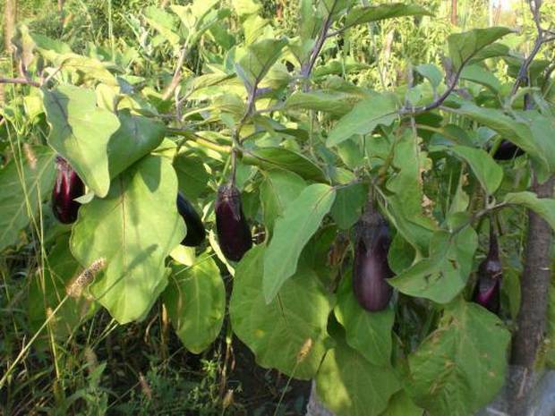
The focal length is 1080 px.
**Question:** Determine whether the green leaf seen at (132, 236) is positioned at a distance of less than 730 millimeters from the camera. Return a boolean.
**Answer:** False

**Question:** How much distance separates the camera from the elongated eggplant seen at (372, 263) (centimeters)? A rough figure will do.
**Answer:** Somewhere near 156 centimeters.

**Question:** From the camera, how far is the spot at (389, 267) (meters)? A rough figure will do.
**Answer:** 1.56 meters or so.

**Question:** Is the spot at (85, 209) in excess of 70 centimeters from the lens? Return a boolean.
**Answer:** True

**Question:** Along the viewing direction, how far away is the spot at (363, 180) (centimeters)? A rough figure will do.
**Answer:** 155 centimeters.

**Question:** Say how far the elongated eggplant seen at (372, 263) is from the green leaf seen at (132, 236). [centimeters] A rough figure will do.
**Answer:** My estimate is 35 centimeters.

